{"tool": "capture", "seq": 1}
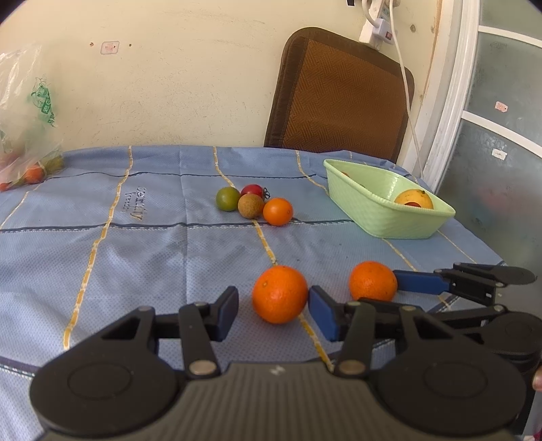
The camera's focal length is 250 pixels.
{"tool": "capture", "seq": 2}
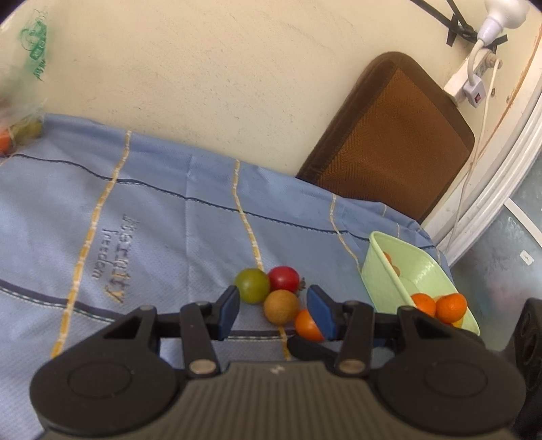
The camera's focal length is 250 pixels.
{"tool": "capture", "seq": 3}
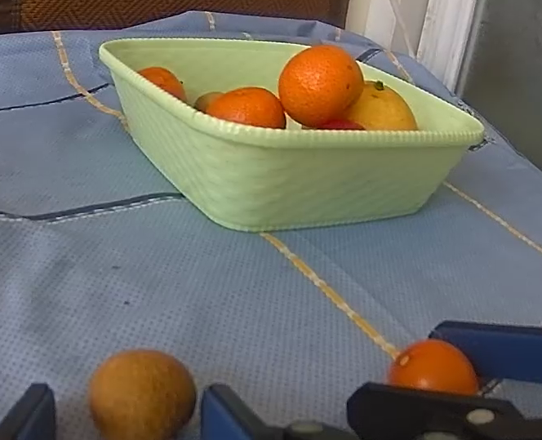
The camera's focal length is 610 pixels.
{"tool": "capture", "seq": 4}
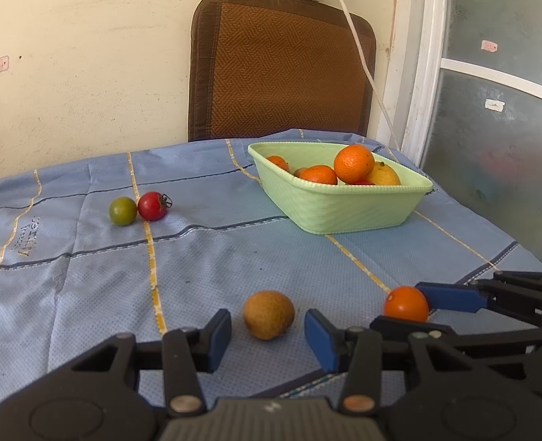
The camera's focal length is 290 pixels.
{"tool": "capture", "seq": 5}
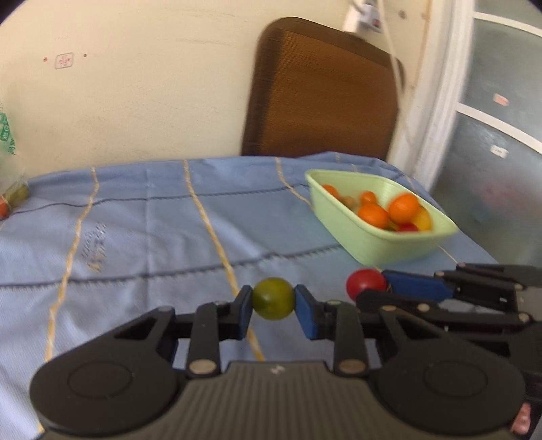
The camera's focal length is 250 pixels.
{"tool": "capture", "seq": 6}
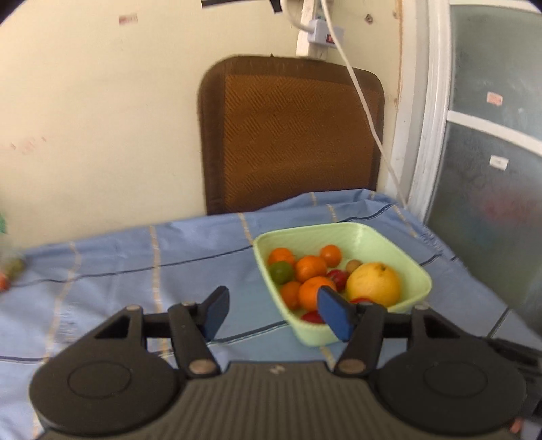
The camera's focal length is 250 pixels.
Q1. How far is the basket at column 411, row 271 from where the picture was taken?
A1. From the lens, the basket at column 411, row 271 is about 0.267 m away.

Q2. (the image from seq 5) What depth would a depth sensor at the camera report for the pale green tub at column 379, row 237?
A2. The distance between the lens and the pale green tub at column 379, row 237 is 0.223 m.

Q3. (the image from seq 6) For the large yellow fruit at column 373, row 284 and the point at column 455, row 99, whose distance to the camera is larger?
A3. Ranking the large yellow fruit at column 373, row 284 and the point at column 455, row 99 by depth, the farther comes out as the point at column 455, row 99.

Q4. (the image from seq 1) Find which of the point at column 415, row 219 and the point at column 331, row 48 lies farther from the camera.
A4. Comparing the point at column 331, row 48 and the point at column 415, row 219, the more distant object is the point at column 331, row 48.

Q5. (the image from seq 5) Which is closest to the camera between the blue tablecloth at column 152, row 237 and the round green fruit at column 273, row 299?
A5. Looking at the blue tablecloth at column 152, row 237 and the round green fruit at column 273, row 299, the camera sits closer to the round green fruit.

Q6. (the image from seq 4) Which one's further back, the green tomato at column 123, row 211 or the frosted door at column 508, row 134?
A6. Between the green tomato at column 123, row 211 and the frosted door at column 508, row 134, the greater distance from the camera belongs to the frosted door.

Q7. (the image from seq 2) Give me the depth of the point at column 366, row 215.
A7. The point at column 366, row 215 is at a depth of 0.410 m.

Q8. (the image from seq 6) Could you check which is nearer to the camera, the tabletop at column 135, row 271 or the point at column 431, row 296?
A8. Of the tabletop at column 135, row 271 and the point at column 431, row 296, the shallower in depth is the point at column 431, row 296.

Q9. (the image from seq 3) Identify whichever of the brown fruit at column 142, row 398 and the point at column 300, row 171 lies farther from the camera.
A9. For the brown fruit at column 142, row 398 versus the point at column 300, row 171, the deeper object is the point at column 300, row 171.

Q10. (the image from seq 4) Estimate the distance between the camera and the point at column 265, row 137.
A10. The point at column 265, row 137 lies at roughly 0.490 m from the camera.

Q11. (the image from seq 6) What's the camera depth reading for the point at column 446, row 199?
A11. The range from the camera to the point at column 446, row 199 is 0.450 m.

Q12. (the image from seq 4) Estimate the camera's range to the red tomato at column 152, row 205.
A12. The red tomato at column 152, row 205 appears at a camera distance of 0.256 m.

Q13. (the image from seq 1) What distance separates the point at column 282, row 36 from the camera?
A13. The depth at the point at column 282, row 36 is 0.368 m.

